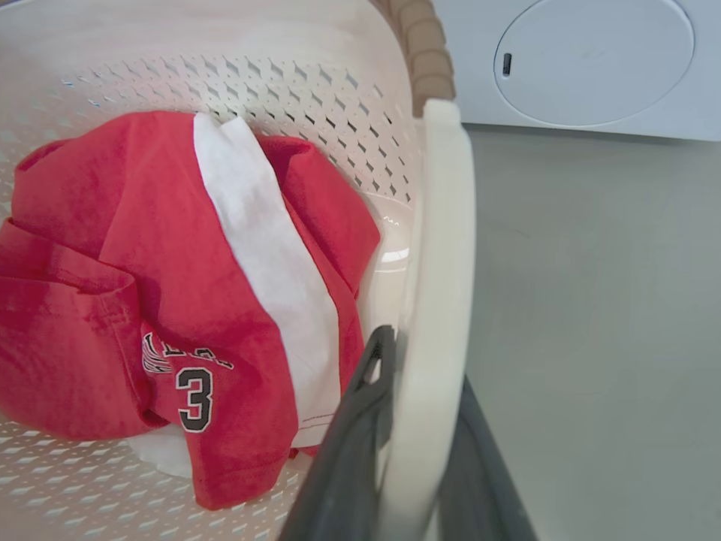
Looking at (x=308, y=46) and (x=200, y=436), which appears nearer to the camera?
(x=308, y=46)

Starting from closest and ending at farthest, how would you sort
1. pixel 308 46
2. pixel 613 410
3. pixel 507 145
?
pixel 308 46
pixel 613 410
pixel 507 145

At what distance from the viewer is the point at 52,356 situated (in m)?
0.189

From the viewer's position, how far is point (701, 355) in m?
0.154

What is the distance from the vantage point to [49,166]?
19.7cm

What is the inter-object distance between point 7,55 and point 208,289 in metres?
0.137

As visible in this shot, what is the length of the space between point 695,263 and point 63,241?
0.322 m

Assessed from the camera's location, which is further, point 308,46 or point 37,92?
point 37,92

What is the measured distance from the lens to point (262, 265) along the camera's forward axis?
182 mm

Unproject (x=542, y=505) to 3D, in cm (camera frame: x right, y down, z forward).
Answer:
(9.0, 11.7, 16.9)

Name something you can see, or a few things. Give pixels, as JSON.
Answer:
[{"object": "washing machine", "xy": [596, 68]}]

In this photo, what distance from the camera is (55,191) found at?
199 millimetres

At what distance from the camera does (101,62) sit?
17.3cm

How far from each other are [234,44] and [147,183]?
0.269ft

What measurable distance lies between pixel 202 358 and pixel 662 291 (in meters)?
0.228

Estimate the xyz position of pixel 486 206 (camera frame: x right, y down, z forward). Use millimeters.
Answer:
(73, -37, 203)

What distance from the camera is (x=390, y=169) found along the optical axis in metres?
0.176

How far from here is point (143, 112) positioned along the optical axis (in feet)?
0.646
